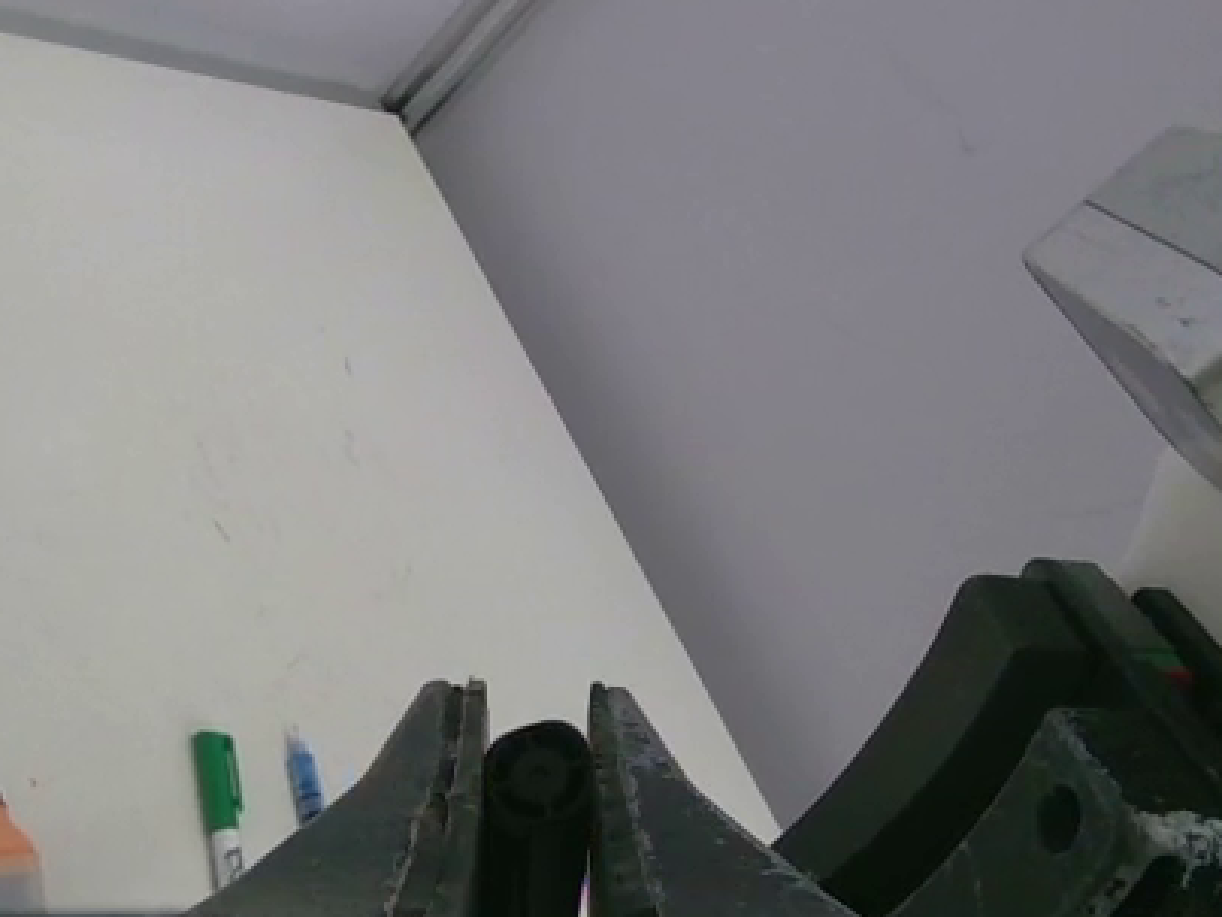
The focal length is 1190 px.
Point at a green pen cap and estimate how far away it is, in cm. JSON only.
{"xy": [216, 761], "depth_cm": 46.2}
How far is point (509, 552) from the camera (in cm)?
66.3
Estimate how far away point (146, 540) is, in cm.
49.9
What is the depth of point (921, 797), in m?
0.16
